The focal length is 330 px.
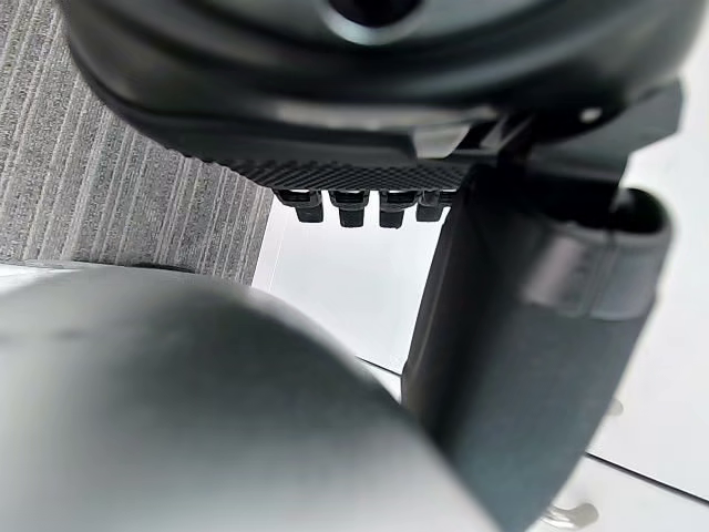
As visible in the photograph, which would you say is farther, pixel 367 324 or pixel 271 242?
pixel 271 242

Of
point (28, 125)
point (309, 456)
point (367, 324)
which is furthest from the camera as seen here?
point (28, 125)

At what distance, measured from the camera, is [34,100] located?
1.564 ft

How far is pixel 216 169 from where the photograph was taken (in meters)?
0.635

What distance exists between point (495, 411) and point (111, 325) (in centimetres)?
8.9

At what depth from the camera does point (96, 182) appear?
0.529 metres

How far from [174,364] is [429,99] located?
0.065 meters

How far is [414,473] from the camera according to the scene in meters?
0.056

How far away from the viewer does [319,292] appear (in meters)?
0.476

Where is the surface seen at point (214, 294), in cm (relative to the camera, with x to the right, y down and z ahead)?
(-8.0, 0.8, 16.9)

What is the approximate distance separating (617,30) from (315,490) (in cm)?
7.3

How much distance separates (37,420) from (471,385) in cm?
8.0

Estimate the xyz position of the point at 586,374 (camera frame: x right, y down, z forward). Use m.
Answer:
(0.033, 0.015, 0.050)

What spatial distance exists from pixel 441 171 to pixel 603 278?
0.110 feet

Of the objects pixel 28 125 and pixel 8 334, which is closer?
pixel 8 334

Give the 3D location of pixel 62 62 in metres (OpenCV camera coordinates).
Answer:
(-0.473, -0.329, 0.492)

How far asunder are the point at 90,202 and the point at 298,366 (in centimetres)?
64.7

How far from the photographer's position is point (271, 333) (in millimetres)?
126

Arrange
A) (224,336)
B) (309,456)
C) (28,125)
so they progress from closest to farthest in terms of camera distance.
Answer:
(309,456) < (224,336) < (28,125)

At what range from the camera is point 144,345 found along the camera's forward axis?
0.226ft

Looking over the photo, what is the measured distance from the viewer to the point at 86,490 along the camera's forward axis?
5.3 cm

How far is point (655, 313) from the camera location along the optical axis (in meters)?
0.186

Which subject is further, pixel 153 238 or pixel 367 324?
pixel 153 238
